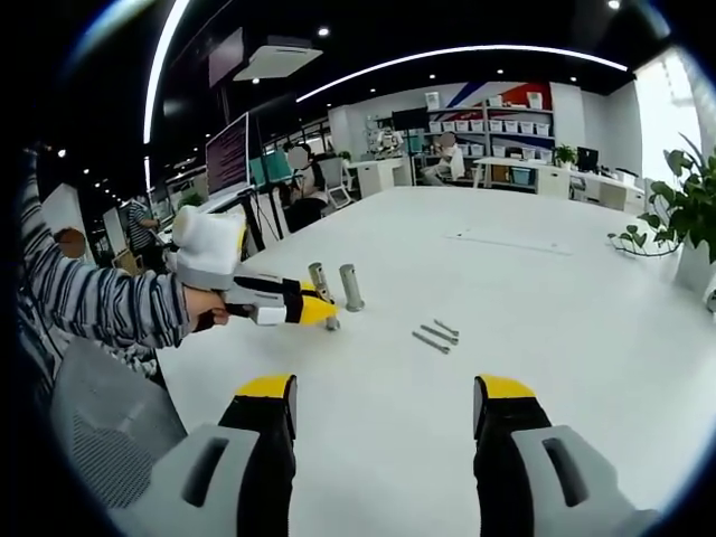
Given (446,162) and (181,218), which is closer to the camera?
(181,218)

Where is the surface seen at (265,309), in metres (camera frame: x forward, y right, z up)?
(0.211, -0.103, -0.035)

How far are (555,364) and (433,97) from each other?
5929 mm

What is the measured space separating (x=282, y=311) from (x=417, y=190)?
940 millimetres

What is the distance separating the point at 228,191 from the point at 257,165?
48.12 inches

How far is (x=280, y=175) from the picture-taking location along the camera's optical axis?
5.488ft

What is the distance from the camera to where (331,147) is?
560.8cm

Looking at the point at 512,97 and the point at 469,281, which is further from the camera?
the point at 512,97

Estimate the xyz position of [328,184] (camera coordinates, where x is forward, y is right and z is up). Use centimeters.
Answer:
(253.8, -49.9, 101.9)

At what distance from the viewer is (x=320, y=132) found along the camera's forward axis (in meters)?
5.465

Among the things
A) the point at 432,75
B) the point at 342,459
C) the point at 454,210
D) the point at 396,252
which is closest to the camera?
the point at 342,459

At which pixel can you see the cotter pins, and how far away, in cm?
(433, 333), 26.6 cm

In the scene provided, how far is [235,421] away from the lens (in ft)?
0.273

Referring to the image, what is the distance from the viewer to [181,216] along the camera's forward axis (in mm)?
153

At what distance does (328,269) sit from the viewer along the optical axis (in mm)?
453

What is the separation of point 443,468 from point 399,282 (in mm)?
279

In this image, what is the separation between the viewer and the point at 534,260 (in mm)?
367

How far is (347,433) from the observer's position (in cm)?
17.2
